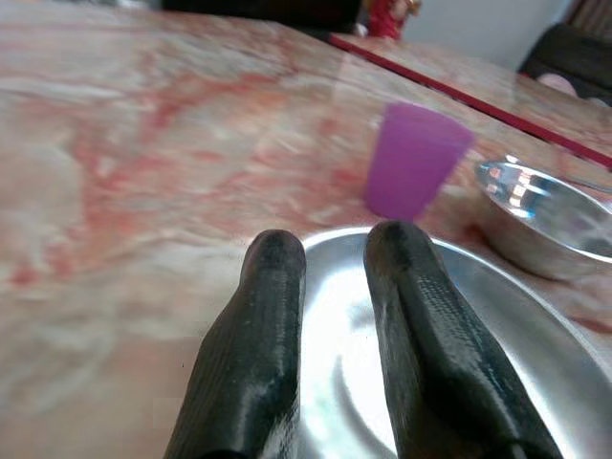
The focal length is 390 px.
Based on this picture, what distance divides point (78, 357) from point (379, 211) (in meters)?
0.222

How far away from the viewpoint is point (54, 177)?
27.8cm

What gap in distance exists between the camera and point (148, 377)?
7.06 inches

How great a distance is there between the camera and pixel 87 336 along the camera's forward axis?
188 millimetres

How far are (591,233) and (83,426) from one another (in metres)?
0.387

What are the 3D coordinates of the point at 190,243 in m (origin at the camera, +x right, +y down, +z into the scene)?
(-0.080, 0.009, 0.256)

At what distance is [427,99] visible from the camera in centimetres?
71.4

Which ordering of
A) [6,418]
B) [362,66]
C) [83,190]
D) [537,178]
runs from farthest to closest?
[362,66] → [537,178] → [83,190] → [6,418]

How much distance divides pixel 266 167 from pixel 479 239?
200 millimetres

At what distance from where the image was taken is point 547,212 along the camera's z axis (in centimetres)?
34.5

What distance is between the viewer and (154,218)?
0.267 meters

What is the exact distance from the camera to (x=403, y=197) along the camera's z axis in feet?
0.963

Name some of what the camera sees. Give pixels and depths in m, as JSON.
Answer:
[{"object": "cup", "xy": [412, 161], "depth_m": 0.277}]

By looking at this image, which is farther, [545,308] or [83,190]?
[83,190]

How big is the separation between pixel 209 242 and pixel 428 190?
0.538 ft

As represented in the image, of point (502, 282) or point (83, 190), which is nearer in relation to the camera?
point (502, 282)

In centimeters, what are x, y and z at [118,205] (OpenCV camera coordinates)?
(-13.5, -1.7, 26.9)

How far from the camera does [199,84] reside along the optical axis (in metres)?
0.482
